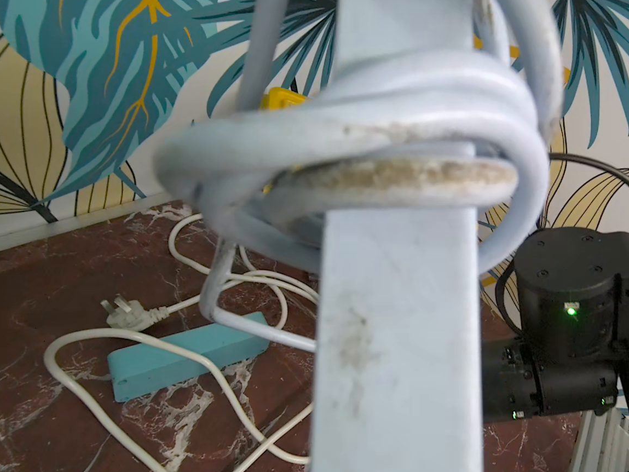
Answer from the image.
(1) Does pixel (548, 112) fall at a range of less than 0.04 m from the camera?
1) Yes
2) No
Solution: 2
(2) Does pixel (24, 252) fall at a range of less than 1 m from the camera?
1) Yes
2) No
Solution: 1
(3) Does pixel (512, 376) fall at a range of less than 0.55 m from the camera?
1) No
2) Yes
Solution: 2
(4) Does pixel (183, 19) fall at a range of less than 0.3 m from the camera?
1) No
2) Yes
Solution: 1
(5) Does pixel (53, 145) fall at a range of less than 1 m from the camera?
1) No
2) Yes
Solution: 2
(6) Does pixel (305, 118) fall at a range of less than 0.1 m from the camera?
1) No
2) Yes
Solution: 2
